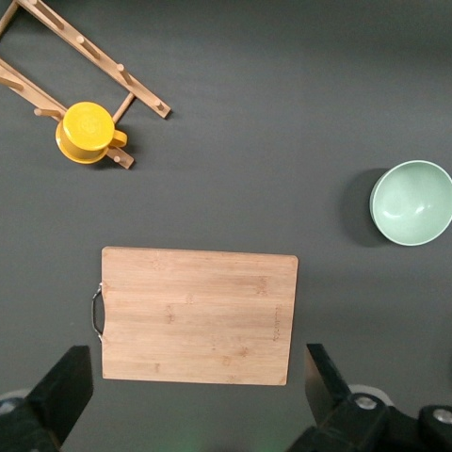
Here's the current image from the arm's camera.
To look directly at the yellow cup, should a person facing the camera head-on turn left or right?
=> right
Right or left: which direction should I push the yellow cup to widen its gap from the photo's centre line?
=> left
